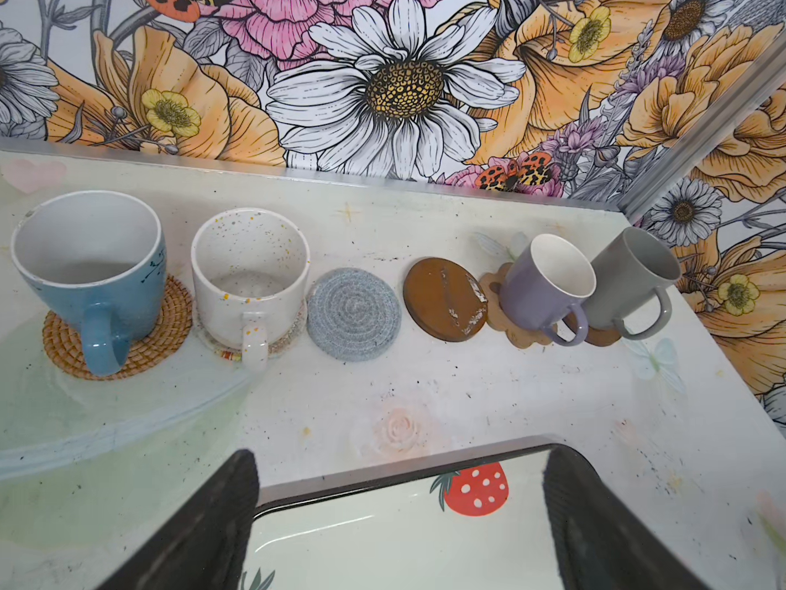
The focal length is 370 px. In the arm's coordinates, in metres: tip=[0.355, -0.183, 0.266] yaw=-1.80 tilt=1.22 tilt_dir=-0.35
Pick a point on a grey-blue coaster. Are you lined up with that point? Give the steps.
Grey-blue coaster: at (352, 304)
Where the gripper would land, going straight down: (290, 573)
Offset right in the image: about 0.026 m
Offset up in the image: about 0.221 m
Image right, in the arm's axes = (cos(yaw), sin(yaw)) = (cos(-1.80), sin(-1.80)) = (-0.227, -0.974)
Image up, in the arm's axes = (-sin(yaw), cos(yaw)) = (0.974, -0.227)
Move = offset right * image right + offset up * image up = 0.026 * (-0.227, -0.974) + 0.221 * (0.974, -0.227) = (0.209, -0.075) m
New position = tip + move = (0.355, -0.183) + (0.209, -0.075) = (0.564, -0.258) m
Distance to move = sqrt(0.209^2 + (-0.075)^2) = 0.222 m
Lined up (within 0.02 m)? 0.222 >= 0.02, so no
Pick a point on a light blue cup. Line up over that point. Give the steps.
Light blue cup: at (87, 242)
Where the gripper would land, going straight down: (290, 573)
Offset right in the image: about -0.196 m
Offset up in the image: about 0.181 m
Image right, in the arm's axes = (cos(yaw), sin(yaw)) = (cos(-1.80), sin(-1.80)) = (-0.227, -0.974)
Image up, in the arm's axes = (-sin(yaw), cos(yaw)) = (0.974, -0.227)
Move = offset right * image right + offset up * image up = -0.196 * (-0.227, -0.974) + 0.181 * (0.974, -0.227) = (0.221, 0.150) m
New position = tip + move = (0.355, -0.183) + (0.221, 0.150) = (0.576, -0.033) m
Distance to move = sqrt(0.221^2 + 0.150^2) = 0.267 m
Already lined up (within 0.02 m)? 0.267 >= 0.02, so no
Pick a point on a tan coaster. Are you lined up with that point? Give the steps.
Tan coaster: at (61, 342)
Where the gripper would land, going straight down: (290, 573)
Offset right in the image: about -0.211 m
Offset up in the image: about 0.137 m
Image right, in the arm's axes = (cos(yaw), sin(yaw)) = (cos(-1.80), sin(-1.80)) = (-0.227, -0.974)
Image up, in the arm's axes = (-sin(yaw), cos(yaw)) = (0.974, -0.227)
Move = offset right * image right + offset up * image up = -0.211 * (-0.227, -0.974) + 0.137 * (0.974, -0.227) = (0.181, 0.174) m
New position = tip + move = (0.355, -0.183) + (0.181, 0.174) = (0.536, -0.009) m
Distance to move = sqrt(0.181^2 + 0.174^2) = 0.251 m
Lined up (within 0.02 m)? 0.251 >= 0.02, so no
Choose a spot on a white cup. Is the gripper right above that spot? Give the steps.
White cup: at (249, 247)
Where the gripper would land, going straight down: (290, 573)
Offset right in the image: about -0.087 m
Offset up in the image: about 0.222 m
Image right, in the arm's axes = (cos(yaw), sin(yaw)) = (cos(-1.80), sin(-1.80)) = (-0.227, -0.974)
Image up, in the arm's axes = (-sin(yaw), cos(yaw)) = (0.974, -0.227)
Move = offset right * image right + offset up * image up = -0.087 * (-0.227, -0.974) + 0.222 * (0.974, -0.227) = (0.236, 0.034) m
New position = tip + move = (0.355, -0.183) + (0.236, 0.034) = (0.591, -0.149) m
Distance to move = sqrt(0.236^2 + 0.034^2) = 0.238 m
Lined up (within 0.02 m)? 0.238 >= 0.02, so no
